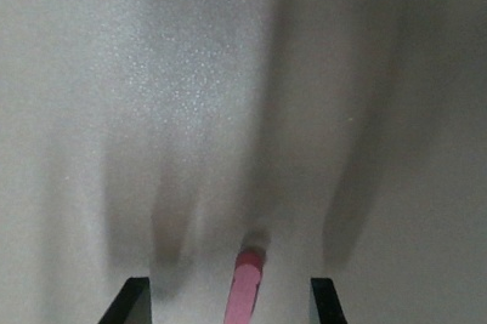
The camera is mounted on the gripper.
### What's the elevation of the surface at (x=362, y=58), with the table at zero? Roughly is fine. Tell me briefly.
Measured up from the table, the surface at (x=362, y=58) is at 0.00 metres.

